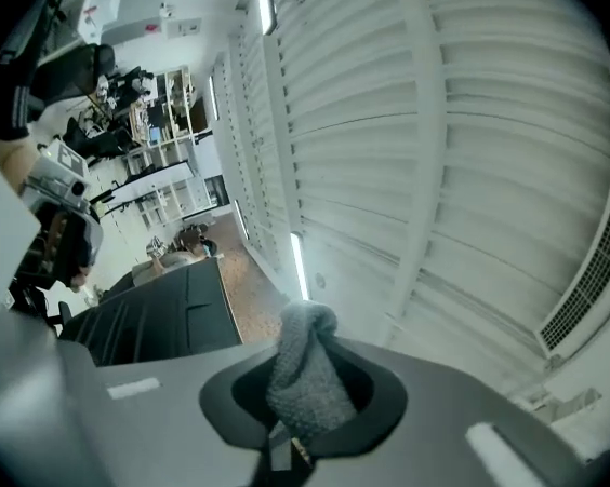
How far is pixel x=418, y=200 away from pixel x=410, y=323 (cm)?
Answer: Around 118.9 cm, point to point.
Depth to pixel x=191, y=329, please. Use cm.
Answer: 30.3 cm from the camera.
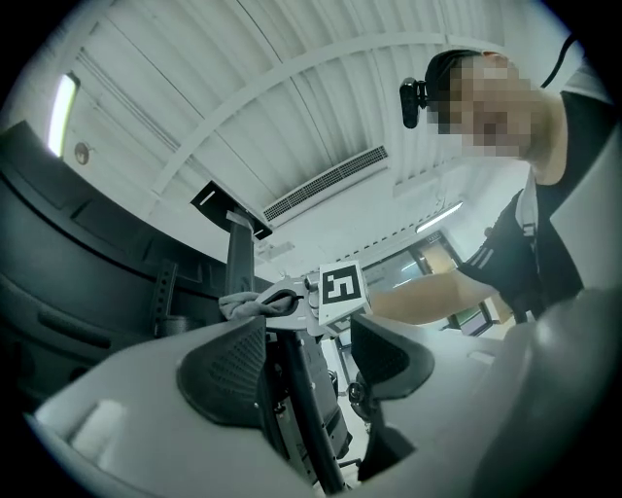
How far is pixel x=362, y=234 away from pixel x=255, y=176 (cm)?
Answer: Around 228.0 cm, point to point.
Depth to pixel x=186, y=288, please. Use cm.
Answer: 24.2 cm from the camera.
